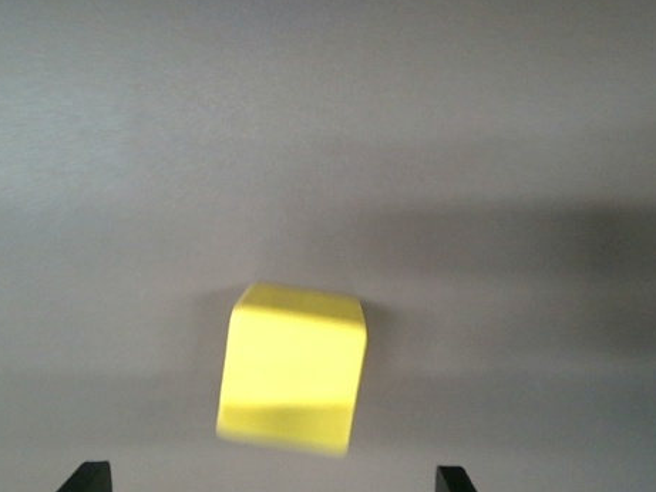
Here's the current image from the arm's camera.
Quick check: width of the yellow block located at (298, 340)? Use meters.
0.048m.
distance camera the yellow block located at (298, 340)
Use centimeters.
19.3cm.
